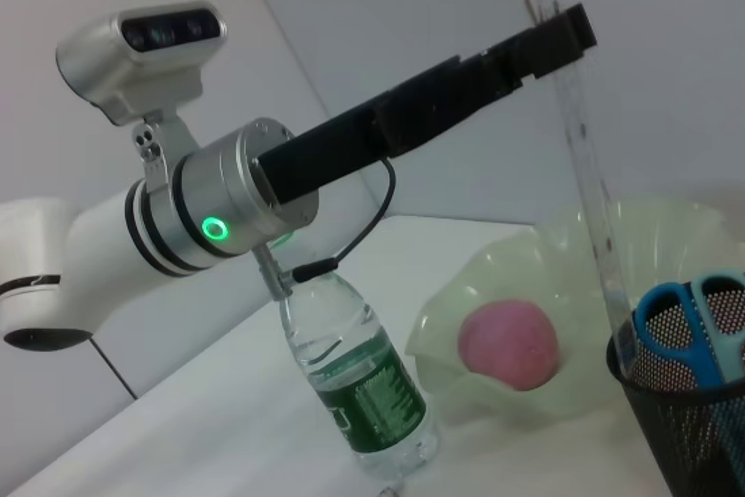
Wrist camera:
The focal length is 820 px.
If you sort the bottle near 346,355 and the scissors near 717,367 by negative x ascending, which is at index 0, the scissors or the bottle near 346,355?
the scissors

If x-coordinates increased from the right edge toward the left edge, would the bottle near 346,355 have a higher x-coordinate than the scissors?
yes

